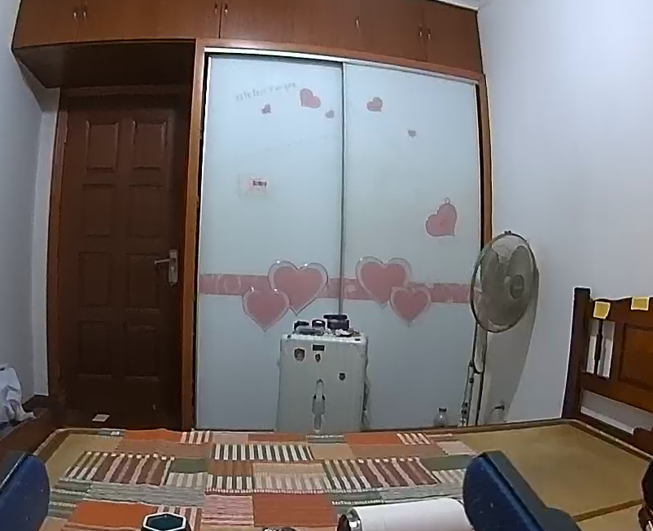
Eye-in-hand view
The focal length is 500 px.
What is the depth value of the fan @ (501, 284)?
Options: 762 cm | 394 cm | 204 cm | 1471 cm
204 cm
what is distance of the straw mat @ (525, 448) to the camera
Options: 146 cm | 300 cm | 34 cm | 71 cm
146 cm
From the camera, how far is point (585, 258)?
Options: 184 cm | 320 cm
184 cm
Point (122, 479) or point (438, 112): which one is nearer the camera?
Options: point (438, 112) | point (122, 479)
point (122, 479)
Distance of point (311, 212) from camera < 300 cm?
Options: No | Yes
Yes
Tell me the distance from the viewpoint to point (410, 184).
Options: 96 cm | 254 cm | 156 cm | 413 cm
254 cm
